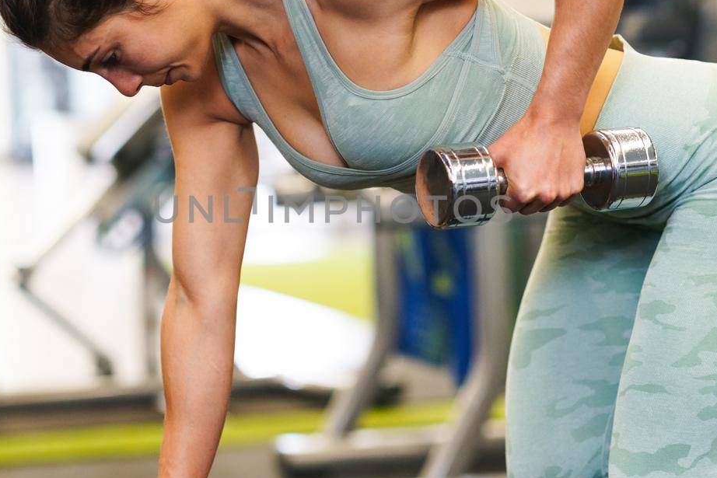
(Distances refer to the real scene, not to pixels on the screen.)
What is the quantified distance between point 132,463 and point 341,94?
4200mm

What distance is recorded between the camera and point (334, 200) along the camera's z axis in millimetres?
4710

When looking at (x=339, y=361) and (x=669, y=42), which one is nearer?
(x=669, y=42)

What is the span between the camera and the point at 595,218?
10.2 feet

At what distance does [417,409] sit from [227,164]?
199 inches

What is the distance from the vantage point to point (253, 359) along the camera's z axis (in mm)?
9402

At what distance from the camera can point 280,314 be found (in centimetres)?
1148

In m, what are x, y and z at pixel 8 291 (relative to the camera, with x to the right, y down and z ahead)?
(-1.85, 0.28, 12.49)

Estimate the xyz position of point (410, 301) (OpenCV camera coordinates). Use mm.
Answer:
(172, 206, 7760)

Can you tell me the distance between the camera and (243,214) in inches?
114

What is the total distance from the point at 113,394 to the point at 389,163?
209 inches

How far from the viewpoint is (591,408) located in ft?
10.1

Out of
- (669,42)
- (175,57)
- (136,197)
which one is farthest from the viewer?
(136,197)

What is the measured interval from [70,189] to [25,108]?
14.6 m

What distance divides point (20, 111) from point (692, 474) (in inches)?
891

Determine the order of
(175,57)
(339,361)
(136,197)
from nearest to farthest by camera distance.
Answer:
(175,57) → (136,197) → (339,361)

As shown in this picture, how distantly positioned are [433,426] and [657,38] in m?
1.89

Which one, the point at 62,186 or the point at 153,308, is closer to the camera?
the point at 153,308

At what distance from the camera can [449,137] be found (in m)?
2.58

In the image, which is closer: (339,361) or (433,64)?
(433,64)

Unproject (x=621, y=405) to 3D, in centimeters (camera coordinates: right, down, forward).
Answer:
(30, 19, 272)

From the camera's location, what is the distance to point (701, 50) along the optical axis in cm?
645

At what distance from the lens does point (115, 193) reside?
737 centimetres
